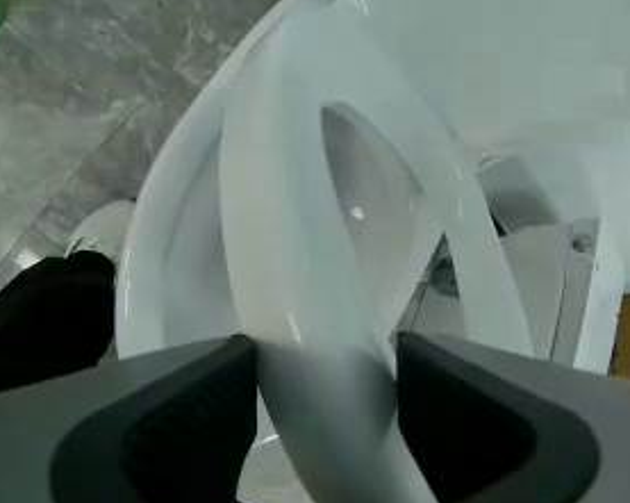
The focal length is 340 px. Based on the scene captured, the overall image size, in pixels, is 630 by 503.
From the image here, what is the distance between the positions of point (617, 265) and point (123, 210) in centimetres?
120.8

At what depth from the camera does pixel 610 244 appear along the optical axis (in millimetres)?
737

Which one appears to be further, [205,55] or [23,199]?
[205,55]

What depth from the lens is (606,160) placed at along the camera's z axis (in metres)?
0.688

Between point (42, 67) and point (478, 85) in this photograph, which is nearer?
point (478, 85)

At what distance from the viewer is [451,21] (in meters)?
0.315

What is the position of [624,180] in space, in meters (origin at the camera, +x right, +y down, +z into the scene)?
(0.809, -0.139, 0.708)

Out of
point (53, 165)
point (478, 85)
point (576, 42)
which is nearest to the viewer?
point (576, 42)

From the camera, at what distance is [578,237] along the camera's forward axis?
707mm

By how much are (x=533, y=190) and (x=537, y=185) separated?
0.083 ft

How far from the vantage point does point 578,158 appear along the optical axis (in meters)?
0.729

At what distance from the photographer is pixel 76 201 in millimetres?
544

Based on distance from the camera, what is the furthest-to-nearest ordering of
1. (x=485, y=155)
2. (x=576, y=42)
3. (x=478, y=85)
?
1. (x=485, y=155)
2. (x=478, y=85)
3. (x=576, y=42)

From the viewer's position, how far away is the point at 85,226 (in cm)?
55.1

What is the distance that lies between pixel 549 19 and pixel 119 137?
69.7 centimetres

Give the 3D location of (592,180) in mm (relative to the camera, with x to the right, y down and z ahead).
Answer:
(746, -152, 764)

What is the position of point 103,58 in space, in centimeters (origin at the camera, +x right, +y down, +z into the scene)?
(-41.6, -35.1, 53.4)

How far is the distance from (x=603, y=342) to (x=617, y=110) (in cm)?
70.7

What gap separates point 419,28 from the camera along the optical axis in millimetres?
335

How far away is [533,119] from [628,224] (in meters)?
0.789

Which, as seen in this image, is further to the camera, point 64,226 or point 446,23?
point 64,226

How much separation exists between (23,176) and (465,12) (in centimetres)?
71.7

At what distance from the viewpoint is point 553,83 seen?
329mm
